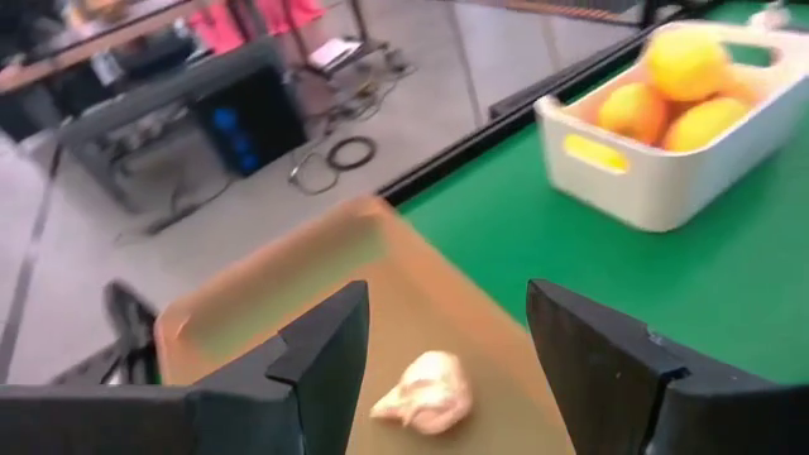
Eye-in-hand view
by how far is the flat tan tray @ column 417, row 310 above or below the gripper axis in the wrist cam image
Give it in centimeters. Answer: down by 11.4 cm
How far to the side of the end effector does the flat tan tray @ column 417, row 310 lie (centimeters)? Answer: left by 0.3 cm
Along the tool's pointing axis, how far past the tip is the flat tan tray @ column 417, row 310 (centimeters)? Answer: 18.7 cm
